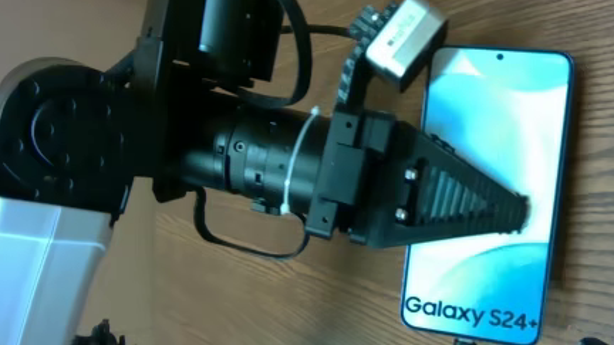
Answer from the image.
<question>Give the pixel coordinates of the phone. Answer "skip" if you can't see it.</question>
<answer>column 475, row 274</answer>
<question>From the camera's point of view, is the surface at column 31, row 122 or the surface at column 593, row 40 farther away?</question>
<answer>surface at column 593, row 40</answer>
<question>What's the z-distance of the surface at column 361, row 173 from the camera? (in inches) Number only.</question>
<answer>8.4</answer>
